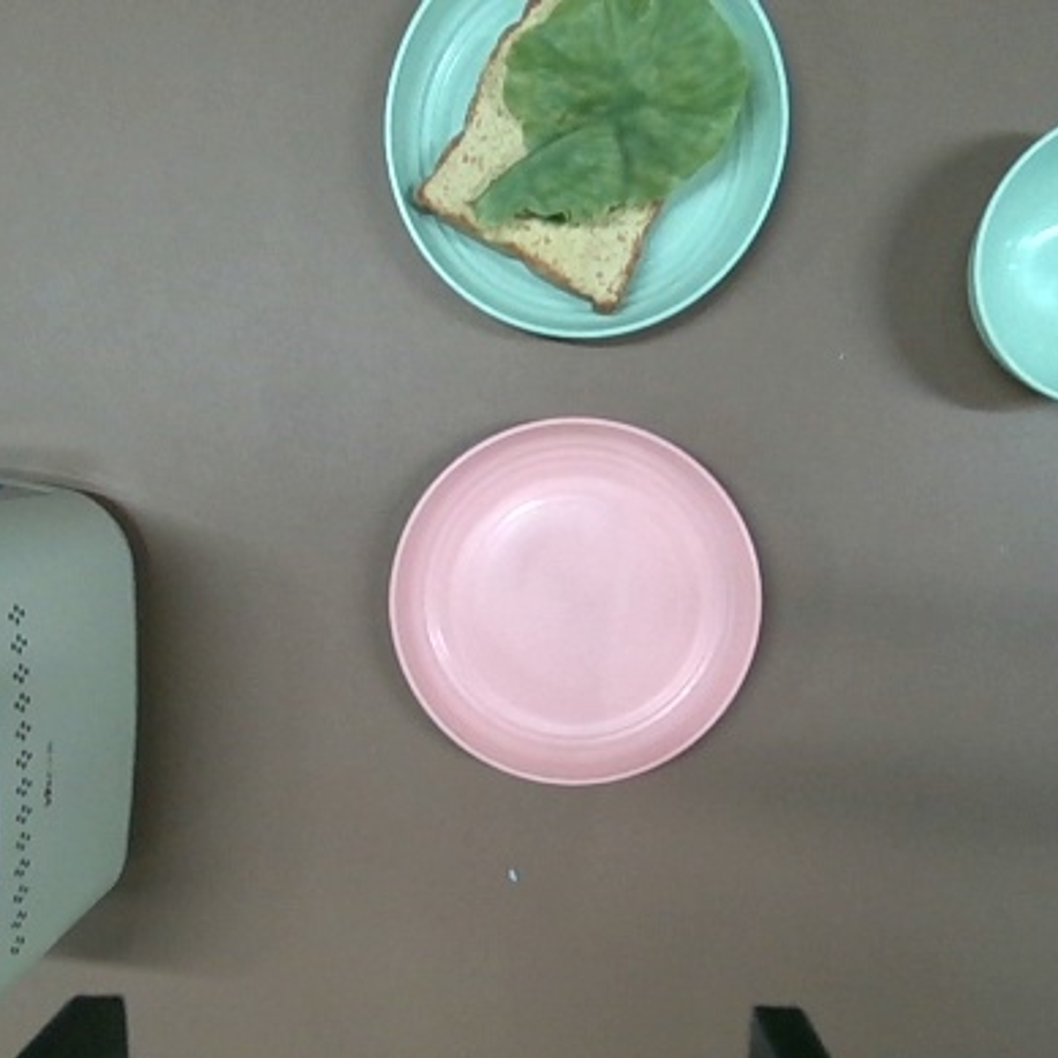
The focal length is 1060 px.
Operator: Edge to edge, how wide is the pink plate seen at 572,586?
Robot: In reality, the pink plate seen at 572,586 is 0.202 m wide.
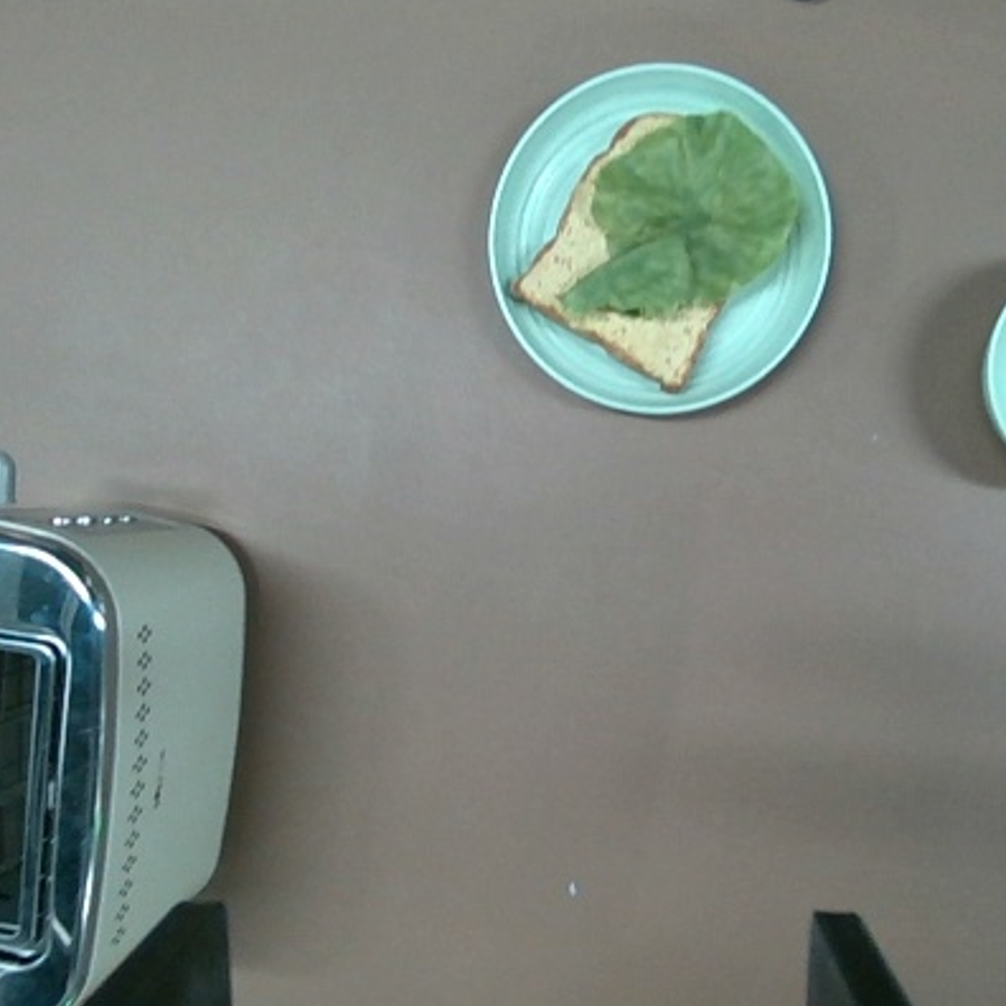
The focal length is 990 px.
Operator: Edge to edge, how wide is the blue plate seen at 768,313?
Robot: In reality, the blue plate seen at 768,313 is 0.199 m wide.
